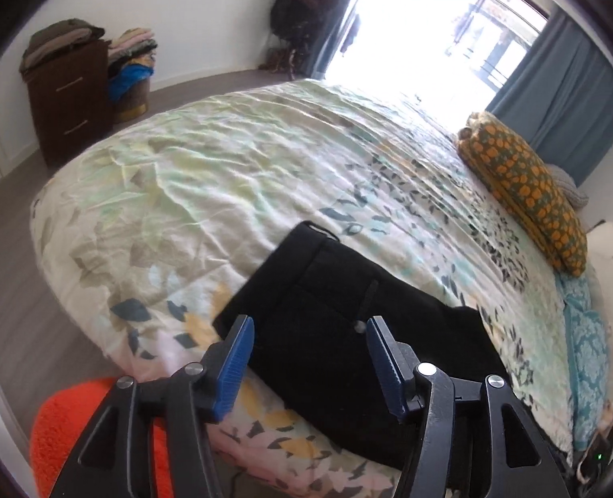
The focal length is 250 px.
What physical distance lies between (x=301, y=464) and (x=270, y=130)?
512 mm

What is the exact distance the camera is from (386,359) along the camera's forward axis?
0.270 ft

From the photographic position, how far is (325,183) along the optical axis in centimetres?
39.9

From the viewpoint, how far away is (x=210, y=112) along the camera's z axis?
1.386ft

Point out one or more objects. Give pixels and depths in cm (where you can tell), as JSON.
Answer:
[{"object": "bed", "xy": [215, 180], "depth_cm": 31.8}, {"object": "pants", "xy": [352, 345]}]

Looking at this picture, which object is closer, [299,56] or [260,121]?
[260,121]

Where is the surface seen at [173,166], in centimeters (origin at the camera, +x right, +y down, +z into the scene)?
(-19.3, -12.1, 30.8)

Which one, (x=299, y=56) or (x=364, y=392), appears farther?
(x=299, y=56)

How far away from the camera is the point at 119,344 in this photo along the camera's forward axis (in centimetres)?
16.0

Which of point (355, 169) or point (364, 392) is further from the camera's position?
point (355, 169)

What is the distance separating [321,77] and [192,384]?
8.949 feet

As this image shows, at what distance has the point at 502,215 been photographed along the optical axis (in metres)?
0.743

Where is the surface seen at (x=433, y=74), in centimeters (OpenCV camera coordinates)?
(147.7, -205.7, 206.8)

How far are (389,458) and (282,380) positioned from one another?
13.7 cm

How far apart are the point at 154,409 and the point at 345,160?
48.5 cm

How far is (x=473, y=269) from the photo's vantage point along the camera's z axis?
42.7cm

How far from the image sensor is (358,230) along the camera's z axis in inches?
13.93

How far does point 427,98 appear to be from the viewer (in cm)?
232.2
